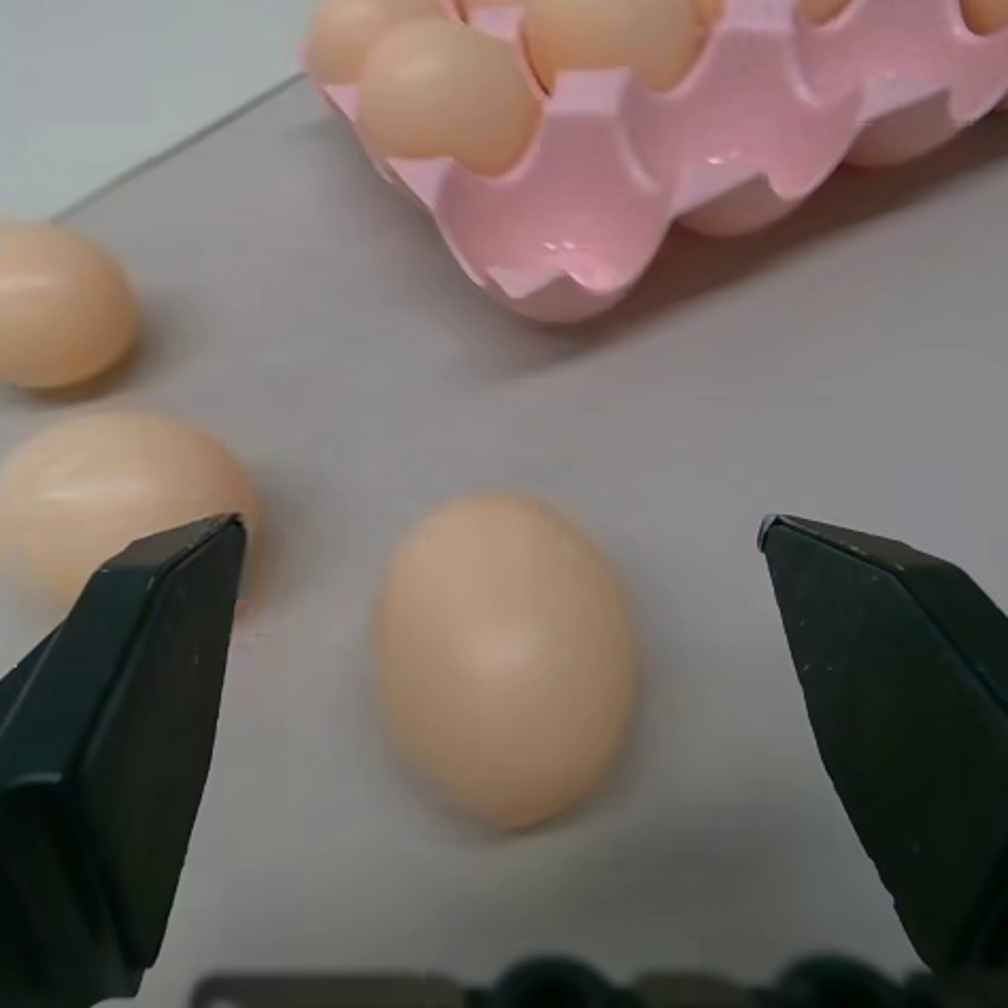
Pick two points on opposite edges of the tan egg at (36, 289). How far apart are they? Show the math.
True span ≈ 3.8 cm
Edges: (36, 224), (36, 388)
Span in pixels = 388 - 224 = 164 px
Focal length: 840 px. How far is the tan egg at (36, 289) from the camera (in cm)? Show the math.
Distance = focal length · true span / span in pixels = 840 · 3.8 / 164 = 19.5 cm
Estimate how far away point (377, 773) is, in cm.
13.5
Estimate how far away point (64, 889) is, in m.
0.062
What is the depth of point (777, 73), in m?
0.191
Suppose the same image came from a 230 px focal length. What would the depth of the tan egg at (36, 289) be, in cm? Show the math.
Distance = focal length · true span / span in pixels = 230 · 3.8 / 164 = 5.3 cm
